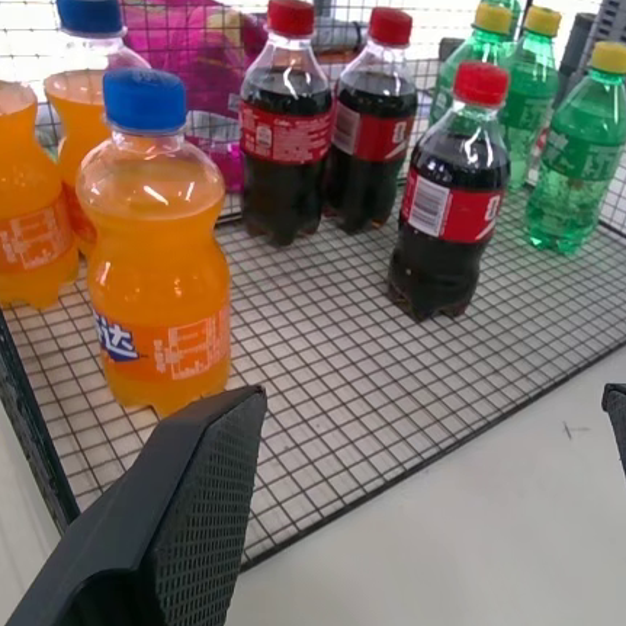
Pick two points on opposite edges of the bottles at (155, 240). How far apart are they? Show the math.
Actual span ≈ 4.8 cm
Edge pixels: (92, 249), (214, 233)
Apparent span = √((214 − 92)² + (249 − 233)²) = 123 px
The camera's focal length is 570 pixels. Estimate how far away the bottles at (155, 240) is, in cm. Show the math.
Depth = focal length × actual span / apparent span = 570 × 4.8 / 123 = 22.2 cm
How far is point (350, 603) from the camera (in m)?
0.232
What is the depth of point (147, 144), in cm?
20.7
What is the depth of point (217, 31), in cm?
43.6
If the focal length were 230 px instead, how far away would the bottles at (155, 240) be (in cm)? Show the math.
Depth = focal length × actual span / apparent span = 230 × 4.8 / 123 = 9.0 cm
